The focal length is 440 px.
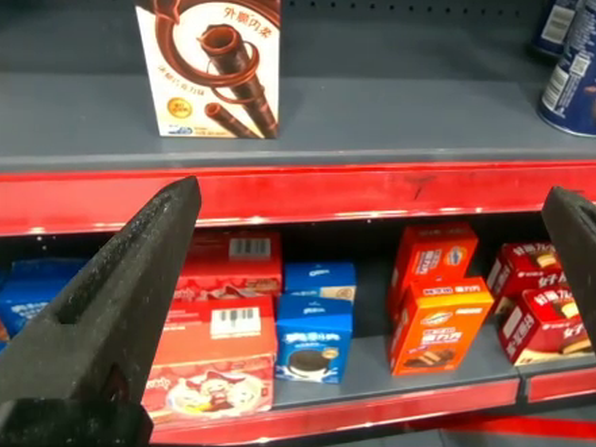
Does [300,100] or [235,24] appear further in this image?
[300,100]

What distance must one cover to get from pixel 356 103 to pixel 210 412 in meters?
0.428

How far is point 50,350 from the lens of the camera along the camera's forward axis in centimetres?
7.7

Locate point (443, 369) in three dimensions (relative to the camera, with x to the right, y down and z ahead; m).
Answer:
(0.219, 0.219, 0.646)

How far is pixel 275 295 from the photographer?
0.583 meters

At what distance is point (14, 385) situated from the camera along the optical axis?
0.071 m

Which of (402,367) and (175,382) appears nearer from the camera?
(175,382)

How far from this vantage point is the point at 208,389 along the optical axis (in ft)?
1.759

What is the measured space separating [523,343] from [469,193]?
413 mm

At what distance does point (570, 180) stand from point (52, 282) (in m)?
0.598

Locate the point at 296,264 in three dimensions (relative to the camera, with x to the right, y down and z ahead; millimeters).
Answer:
(-1, 56, 619)

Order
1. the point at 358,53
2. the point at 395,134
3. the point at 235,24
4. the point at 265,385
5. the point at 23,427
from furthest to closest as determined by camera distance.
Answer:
the point at 265,385 > the point at 358,53 > the point at 395,134 > the point at 235,24 > the point at 23,427

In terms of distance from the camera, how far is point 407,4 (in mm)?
516

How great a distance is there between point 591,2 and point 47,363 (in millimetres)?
409

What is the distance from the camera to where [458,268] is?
607 millimetres

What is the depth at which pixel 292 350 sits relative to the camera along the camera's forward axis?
1.902ft

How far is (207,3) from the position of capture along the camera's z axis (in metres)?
0.264

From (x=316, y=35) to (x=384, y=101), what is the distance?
0.490 feet

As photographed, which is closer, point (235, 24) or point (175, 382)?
point (235, 24)

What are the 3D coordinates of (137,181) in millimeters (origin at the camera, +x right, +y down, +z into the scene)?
(-98, -26, 280)

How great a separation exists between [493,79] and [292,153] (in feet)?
0.828

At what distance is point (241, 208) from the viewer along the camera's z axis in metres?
0.302

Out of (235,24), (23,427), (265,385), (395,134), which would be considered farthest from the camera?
(265,385)
